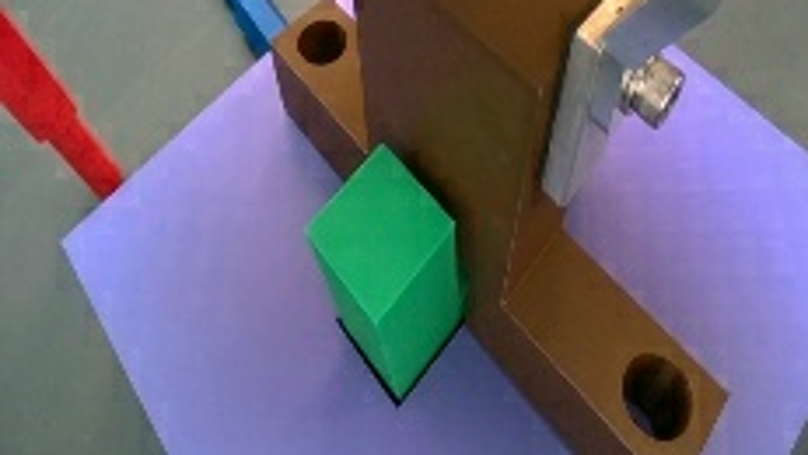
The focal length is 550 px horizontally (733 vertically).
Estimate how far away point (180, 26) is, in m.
0.334
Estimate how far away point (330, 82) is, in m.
0.218
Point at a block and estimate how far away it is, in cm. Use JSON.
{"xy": [383, 250], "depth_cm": 15.0}
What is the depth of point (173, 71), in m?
0.320
